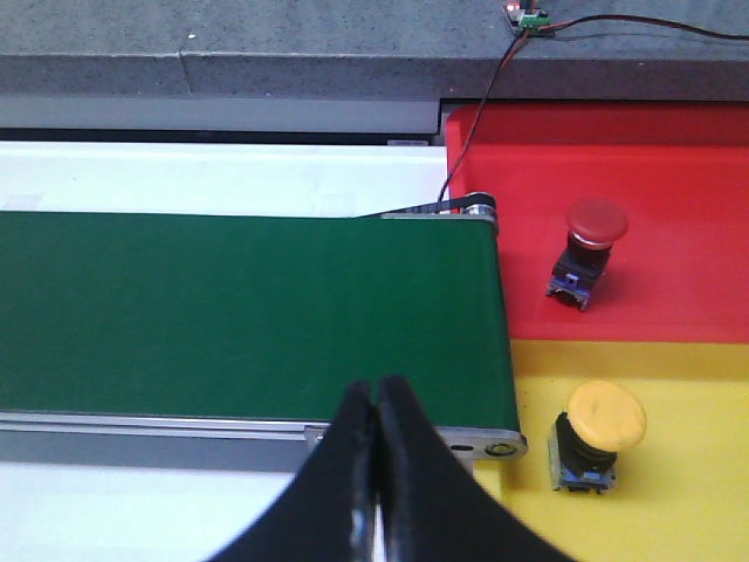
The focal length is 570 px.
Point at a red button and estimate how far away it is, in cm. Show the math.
Position in the image: (599, 223)
Endpoints: (568, 223), (627, 223)
Apparent size = 627 - 568 = 59 px
Actual size: about 3.6 cm
Depth = focal length * actual size / apparent size = 570 * 3.6 / 59 = 34.8 cm
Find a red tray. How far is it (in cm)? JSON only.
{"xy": [670, 160], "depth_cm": 52.2}
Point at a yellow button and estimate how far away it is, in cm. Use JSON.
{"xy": [604, 412], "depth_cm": 29.1}
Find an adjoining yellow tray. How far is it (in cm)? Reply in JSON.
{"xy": [677, 506], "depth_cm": 33.1}
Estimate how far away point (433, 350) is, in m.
0.325
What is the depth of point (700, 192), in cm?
49.6
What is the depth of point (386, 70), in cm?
48.5
